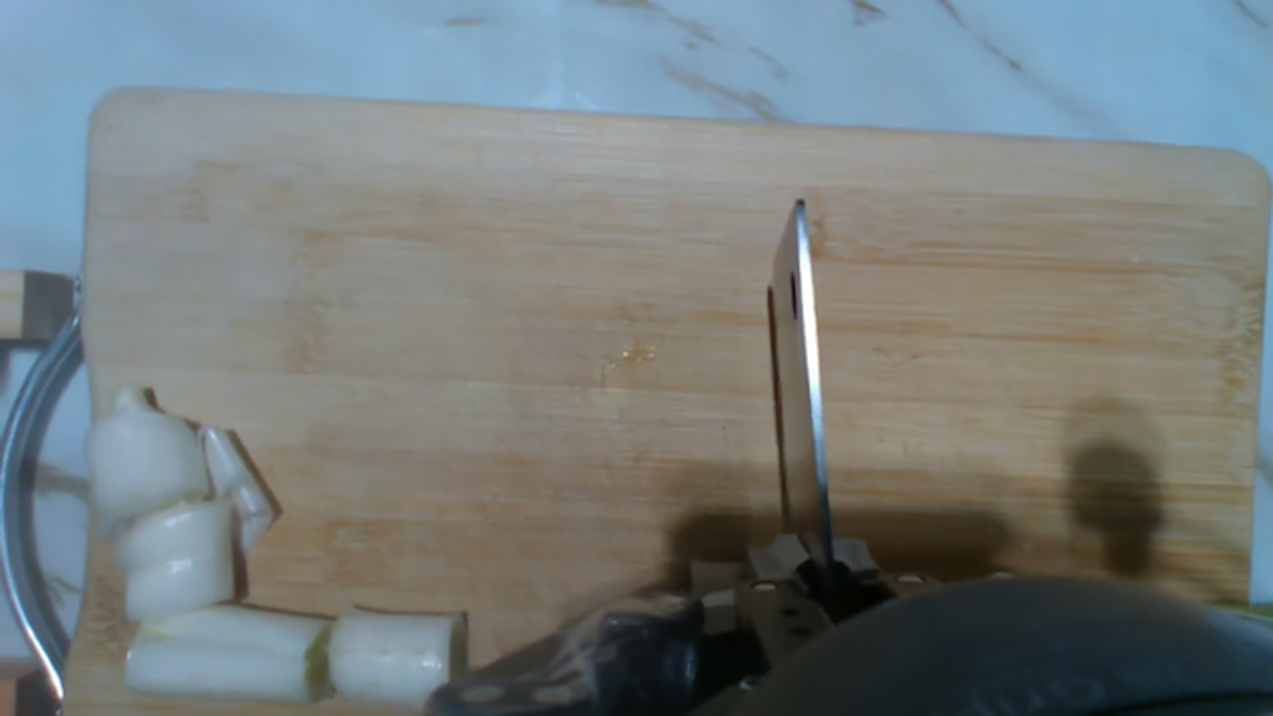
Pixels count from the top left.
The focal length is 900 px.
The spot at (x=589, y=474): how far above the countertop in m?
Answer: 0.016 m.
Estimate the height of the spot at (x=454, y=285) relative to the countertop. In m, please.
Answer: 0.017 m.
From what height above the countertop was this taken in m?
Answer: 0.273 m.
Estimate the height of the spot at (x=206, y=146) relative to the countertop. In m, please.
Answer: 0.019 m.
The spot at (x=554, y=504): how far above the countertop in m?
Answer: 0.015 m.
